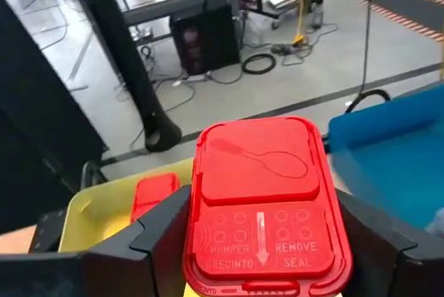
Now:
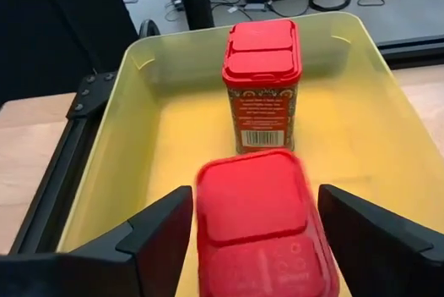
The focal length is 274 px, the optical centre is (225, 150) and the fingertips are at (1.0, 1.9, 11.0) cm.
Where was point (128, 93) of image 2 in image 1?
[75, 230]
